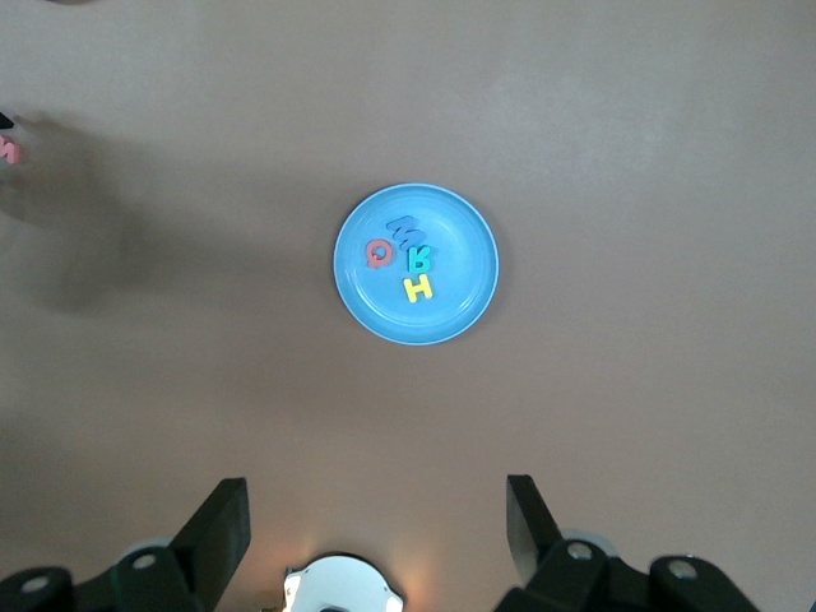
Would the blue plate at (415,251) go between two walls 29 centimetres apart?
Answer: yes
the depth at the blue plate at (415,251), in centimetres?
Answer: 60.2
